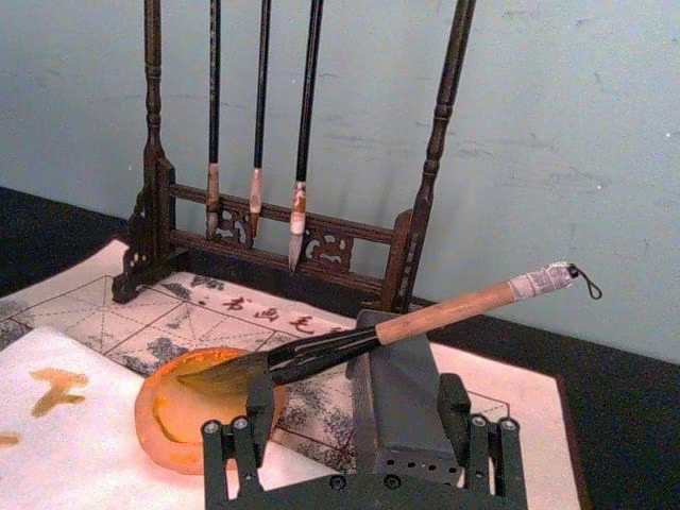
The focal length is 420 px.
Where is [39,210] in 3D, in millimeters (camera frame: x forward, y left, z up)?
(585, 420, 63)

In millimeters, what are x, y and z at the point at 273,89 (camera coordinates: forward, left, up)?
(458, 70, 182)

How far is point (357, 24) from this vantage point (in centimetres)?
40.6

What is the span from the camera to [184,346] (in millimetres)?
343

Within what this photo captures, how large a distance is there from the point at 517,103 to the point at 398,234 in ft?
0.575

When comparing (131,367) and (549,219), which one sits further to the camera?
(549,219)

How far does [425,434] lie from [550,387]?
0.655 ft

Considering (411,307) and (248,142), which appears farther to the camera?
(248,142)

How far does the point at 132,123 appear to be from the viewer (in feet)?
1.763

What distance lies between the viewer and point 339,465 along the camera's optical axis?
0.252 m

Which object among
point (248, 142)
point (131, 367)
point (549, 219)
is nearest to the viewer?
point (131, 367)

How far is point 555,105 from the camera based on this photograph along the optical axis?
372mm

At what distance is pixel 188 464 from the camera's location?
0.230 meters

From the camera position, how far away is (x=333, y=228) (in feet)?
1.158

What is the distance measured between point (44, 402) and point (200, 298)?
16.4 cm

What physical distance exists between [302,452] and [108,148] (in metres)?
0.499

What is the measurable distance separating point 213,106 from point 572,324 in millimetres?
406

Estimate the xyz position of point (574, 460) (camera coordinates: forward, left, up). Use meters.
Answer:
(0.275, -0.157, -0.136)

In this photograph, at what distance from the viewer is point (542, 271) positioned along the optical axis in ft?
0.755

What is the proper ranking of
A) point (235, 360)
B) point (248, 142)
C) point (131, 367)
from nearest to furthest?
point (235, 360), point (131, 367), point (248, 142)

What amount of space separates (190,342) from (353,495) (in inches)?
11.20

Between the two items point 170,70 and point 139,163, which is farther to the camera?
point 139,163

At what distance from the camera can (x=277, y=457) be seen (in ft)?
0.827
